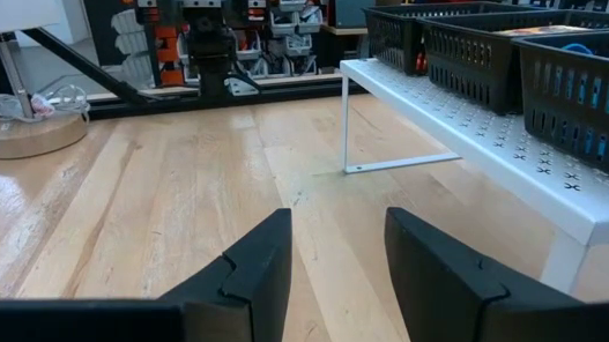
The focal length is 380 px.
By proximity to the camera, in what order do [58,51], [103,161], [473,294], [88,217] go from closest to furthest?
1. [473,294]
2. [88,217]
3. [103,161]
4. [58,51]

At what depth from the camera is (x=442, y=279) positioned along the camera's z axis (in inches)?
2.84

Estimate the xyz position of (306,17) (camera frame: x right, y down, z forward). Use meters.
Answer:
(0.014, -0.980, 2.362)

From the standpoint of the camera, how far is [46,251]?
0.354 metres

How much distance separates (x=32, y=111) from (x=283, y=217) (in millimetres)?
651

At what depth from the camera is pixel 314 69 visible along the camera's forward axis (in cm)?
255.9

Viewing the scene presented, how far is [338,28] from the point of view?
93.90 inches

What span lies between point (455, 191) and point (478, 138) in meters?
0.226

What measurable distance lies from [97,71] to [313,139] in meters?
0.410

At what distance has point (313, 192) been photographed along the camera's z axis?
43.8 centimetres

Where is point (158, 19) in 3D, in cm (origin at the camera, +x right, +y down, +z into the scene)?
(-19.6, -20.4, 49.2)

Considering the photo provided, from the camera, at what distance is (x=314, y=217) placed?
0.393 meters

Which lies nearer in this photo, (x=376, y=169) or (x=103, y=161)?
(x=376, y=169)

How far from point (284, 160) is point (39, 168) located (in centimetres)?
34.3

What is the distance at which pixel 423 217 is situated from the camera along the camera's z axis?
389mm

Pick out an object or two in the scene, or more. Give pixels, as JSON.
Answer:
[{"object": "round wooden ring", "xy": [34, 133]}]

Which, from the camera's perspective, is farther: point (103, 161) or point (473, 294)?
point (103, 161)

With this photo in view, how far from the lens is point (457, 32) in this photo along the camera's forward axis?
25.4 centimetres
